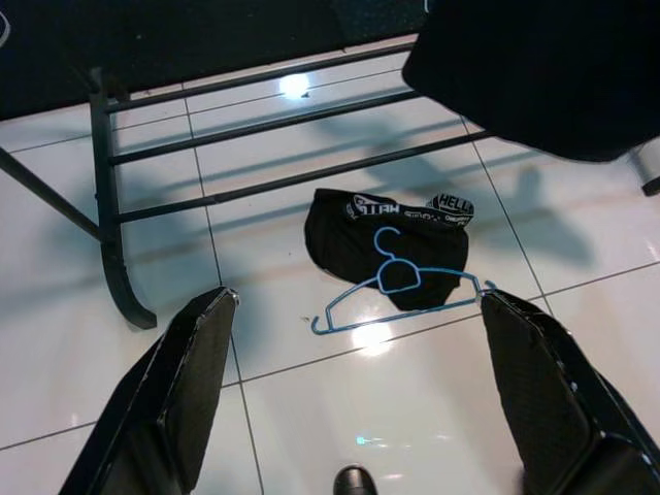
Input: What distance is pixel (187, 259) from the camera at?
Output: 78.4 cm, roughly.
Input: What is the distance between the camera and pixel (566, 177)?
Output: I'd say 86.1 cm.
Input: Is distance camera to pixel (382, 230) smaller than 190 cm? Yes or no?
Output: yes
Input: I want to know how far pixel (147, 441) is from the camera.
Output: Depth: 6.8 cm.
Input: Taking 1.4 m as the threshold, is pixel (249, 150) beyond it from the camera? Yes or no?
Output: no
